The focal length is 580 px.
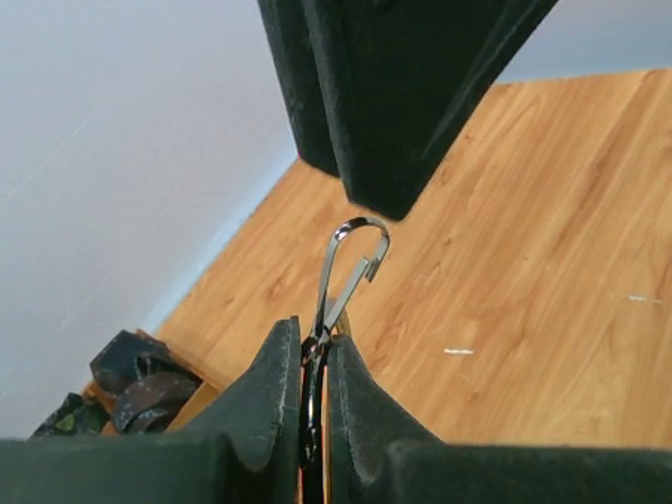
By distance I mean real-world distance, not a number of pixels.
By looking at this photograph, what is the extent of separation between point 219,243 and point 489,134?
386 mm

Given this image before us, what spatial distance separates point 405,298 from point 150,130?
40.1 centimetres

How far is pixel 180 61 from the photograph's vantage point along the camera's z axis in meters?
0.754

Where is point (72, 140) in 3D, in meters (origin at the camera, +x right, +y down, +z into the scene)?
(-0.309, -0.130, 0.671)

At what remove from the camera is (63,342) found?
689 mm

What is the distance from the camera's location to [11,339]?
64.8cm

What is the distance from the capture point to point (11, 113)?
0.624m

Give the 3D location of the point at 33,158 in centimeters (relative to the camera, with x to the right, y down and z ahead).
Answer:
(-34.1, -10.6, 64.4)

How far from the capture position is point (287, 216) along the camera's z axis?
77.7 centimetres

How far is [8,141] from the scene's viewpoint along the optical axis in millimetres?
624

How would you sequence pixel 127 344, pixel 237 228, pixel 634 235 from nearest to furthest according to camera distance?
pixel 634 235
pixel 127 344
pixel 237 228

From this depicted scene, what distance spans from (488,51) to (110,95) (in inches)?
27.00

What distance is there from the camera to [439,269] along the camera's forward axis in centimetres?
57.1

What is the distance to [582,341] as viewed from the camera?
443 millimetres

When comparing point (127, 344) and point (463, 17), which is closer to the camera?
point (463, 17)

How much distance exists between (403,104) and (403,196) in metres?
0.016

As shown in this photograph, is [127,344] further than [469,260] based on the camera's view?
Yes

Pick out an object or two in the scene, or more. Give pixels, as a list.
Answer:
- small silver clasp (347, 268)
- keyring (312, 420)
